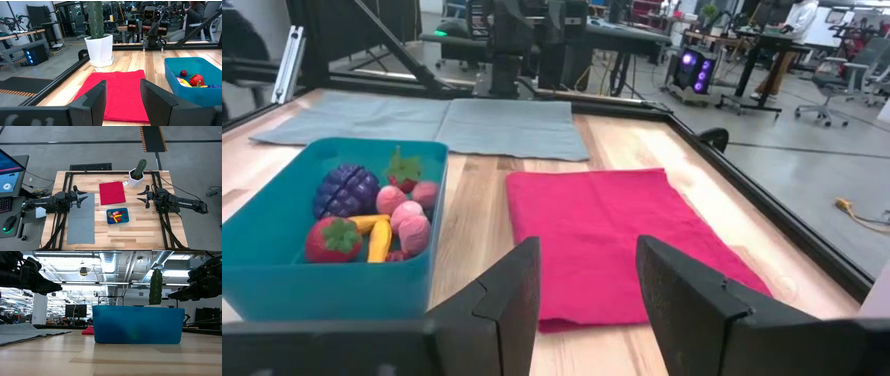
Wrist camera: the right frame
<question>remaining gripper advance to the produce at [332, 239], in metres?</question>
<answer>About 0.131 metres.</answer>
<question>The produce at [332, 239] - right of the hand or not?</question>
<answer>no</answer>
